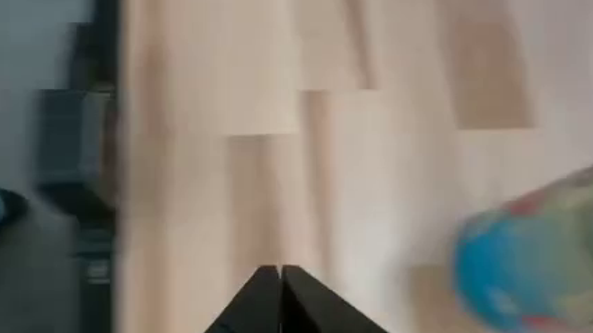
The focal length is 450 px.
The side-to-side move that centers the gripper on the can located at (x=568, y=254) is 10 centimeters to the right.
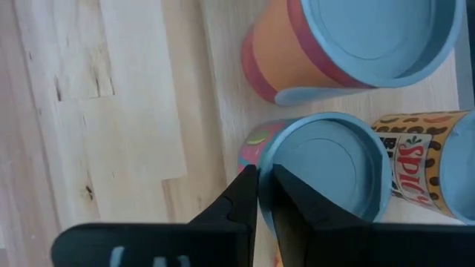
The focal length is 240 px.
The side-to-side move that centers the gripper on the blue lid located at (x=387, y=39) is 4 centimeters to the right.
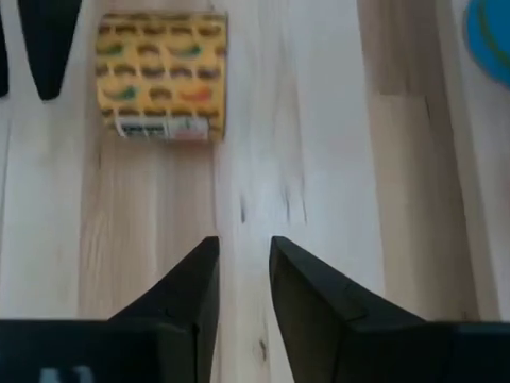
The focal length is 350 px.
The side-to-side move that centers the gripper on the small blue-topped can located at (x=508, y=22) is 12 centimeters to the right.
